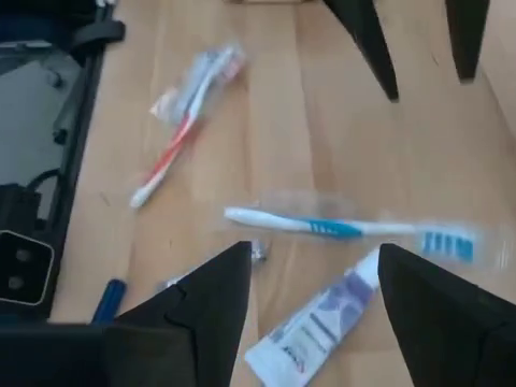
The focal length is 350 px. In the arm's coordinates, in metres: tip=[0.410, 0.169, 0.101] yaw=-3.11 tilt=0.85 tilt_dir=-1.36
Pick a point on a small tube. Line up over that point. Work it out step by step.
Small tube: pixel (309, 329)
Spot straight below the gripper: (343, 306)
Error right in the image ≈ -0.019 m
Error up in the image ≈ -0.010 m
Image right, in the arm's axes = (cos(yaw), sin(yaw)) = (cos(-3.11), sin(-3.11)) = (-1.000, -0.032)
Image up, in the arm's axes = (-sin(yaw), cos(yaw)) = (0.032, -1.000)
Move = error right × image right + error up × image up = -0.019 × (-1.000, -0.032) + (-0.010) × (0.032, -1.000) = (0.019, 0.011) m
Goal = tip + move = (0.410, 0.169) + (0.019, 0.011) = (0.429, 0.180) m
Length of the move = √(0.019² + 0.011²) = 0.022 m
Lined up already (within 0.02 m)? 0.022 ≥ 0.02, so no
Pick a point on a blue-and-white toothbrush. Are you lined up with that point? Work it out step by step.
Blue-and-white toothbrush: pixel (352, 228)
Spot straight below the gripper: (343, 306)
Error right in the image ≈ 0.009 m
Error up in the image ≈ 0.049 m
Image right, in the arm's axes = (cos(yaw), sin(yaw)) = (cos(-3.11), sin(-3.11)) = (-1.000, -0.032)
Image up, in the arm's axes = (-sin(yaw), cos(yaw)) = (0.032, -1.000)
Move = error right × image right + error up × image up = 0.009 × (-1.000, -0.032) + 0.049 × (0.032, -1.000) = (-0.007, -0.049) m
Goal = tip + move = (0.410, 0.169) + (-0.007, -0.049) = (0.403, 0.120) m
Length of the move = √((-0.007)² + (-0.049)²) = 0.049 m
Lined up (within 0.02 m)? 0.049 ≥ 0.02, so no
